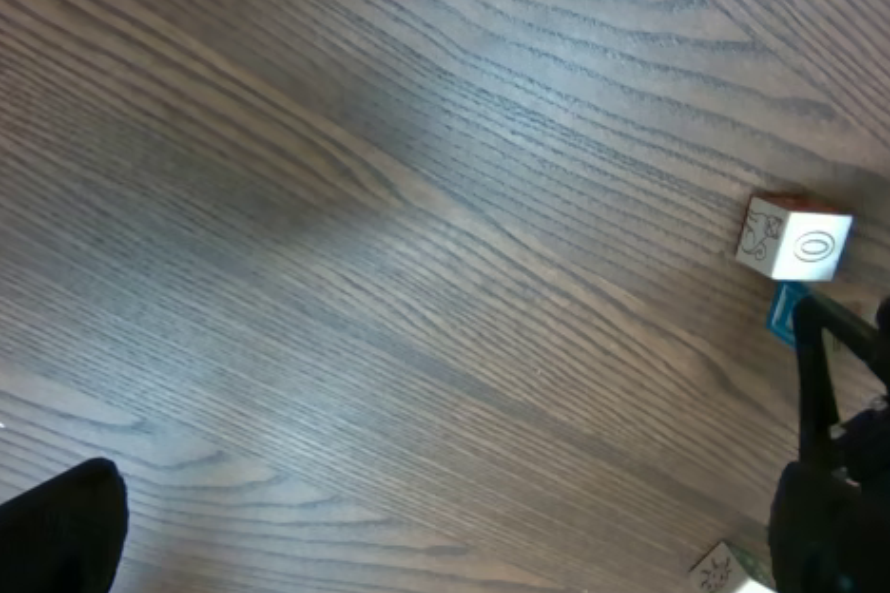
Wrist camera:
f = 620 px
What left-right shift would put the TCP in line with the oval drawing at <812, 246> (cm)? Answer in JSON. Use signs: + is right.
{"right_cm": 16.1}
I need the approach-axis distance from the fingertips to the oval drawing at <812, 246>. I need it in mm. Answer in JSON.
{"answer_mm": 172}
